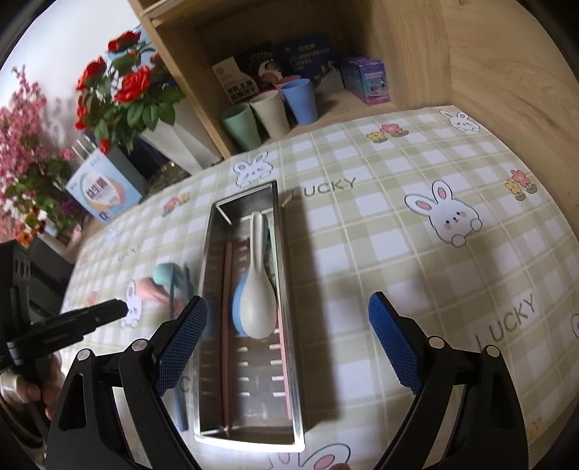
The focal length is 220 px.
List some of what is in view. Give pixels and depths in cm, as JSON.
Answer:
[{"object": "cream spoon", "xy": [255, 293], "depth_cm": 21.1}, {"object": "steel utensil tray", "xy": [244, 385], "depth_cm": 18.1}, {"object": "blue box", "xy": [103, 188], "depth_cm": 54.2}]

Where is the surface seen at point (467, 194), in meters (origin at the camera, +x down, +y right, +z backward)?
(-0.059, 0.233, -0.212)

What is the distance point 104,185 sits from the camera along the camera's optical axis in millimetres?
533

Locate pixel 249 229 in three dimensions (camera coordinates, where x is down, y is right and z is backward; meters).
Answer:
(-0.015, -0.048, -0.301)

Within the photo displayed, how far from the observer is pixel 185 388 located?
19.3cm

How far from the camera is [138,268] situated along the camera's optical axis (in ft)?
1.149

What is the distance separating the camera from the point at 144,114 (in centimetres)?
29.6

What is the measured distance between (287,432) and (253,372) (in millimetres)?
69

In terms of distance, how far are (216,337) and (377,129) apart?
0.411 metres

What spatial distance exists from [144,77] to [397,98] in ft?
1.718

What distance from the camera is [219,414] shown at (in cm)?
16.0

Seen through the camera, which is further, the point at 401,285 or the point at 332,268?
the point at 332,268

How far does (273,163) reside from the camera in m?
0.383

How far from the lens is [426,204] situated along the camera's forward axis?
22.8 centimetres

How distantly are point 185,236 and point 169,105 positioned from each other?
0.237 meters

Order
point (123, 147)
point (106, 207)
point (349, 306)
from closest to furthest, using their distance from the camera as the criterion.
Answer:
point (349, 306)
point (123, 147)
point (106, 207)

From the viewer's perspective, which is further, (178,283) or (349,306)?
(178,283)

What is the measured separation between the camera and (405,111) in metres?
0.364
